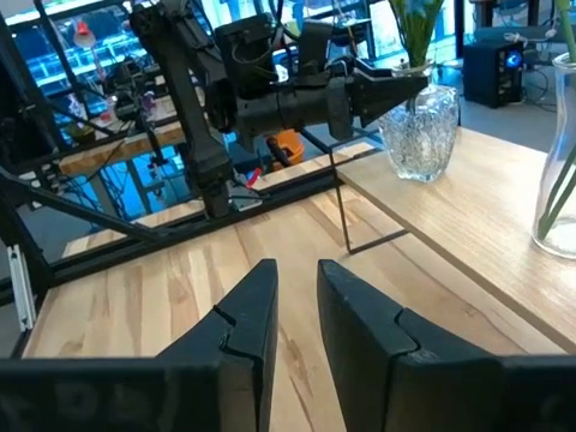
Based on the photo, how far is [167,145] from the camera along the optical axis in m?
1.63

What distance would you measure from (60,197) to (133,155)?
3.326ft

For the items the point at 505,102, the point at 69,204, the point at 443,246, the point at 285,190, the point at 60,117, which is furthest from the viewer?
the point at 505,102

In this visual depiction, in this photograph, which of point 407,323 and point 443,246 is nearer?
point 407,323

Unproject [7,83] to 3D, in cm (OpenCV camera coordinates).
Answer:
(-180.1, -85.2, 238.4)

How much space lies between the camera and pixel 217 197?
2.487 feet

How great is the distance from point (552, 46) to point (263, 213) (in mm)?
3448

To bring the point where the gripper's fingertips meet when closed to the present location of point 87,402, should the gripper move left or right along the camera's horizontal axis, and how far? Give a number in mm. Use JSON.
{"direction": "left", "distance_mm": 23}

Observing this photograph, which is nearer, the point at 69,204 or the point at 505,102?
the point at 69,204

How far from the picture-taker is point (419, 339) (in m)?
0.06

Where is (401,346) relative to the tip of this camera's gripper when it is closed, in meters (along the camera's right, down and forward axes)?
(0.013, 0.003, -0.049)

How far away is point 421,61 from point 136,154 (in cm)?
145.6

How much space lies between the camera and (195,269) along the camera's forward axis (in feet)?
2.20

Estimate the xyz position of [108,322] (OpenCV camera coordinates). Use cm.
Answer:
(-28.0, 16.5, 59.3)

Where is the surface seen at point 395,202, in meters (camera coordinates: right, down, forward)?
(0.117, -0.015, 0.433)

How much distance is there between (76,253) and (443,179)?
2.316 ft

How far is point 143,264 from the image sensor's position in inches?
28.50

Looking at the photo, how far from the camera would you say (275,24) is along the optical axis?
41.6 centimetres

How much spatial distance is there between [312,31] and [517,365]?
423 mm

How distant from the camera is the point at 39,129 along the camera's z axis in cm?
217.3

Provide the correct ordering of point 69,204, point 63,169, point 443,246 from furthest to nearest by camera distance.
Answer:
point 63,169, point 69,204, point 443,246

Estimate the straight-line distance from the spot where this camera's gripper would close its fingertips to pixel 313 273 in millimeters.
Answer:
489

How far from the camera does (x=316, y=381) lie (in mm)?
427

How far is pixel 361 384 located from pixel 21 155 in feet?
7.62

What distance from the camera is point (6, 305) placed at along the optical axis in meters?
0.70

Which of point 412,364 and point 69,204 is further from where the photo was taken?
point 69,204

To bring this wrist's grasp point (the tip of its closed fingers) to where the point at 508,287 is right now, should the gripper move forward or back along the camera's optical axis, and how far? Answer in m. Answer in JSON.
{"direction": "forward", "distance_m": 0.181}
